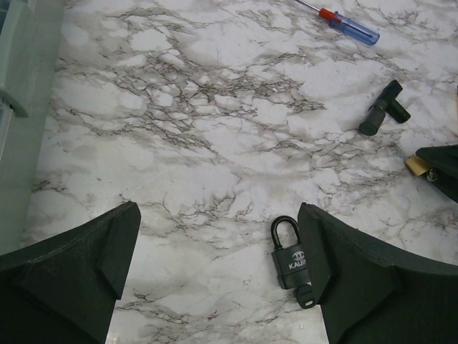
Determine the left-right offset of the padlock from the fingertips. The lateral shift required before the jaws line up with the padlock is 8.0cm right.
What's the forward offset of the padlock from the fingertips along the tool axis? Along the tool axis, the padlock sits beyond the tool tip by 6.0cm.
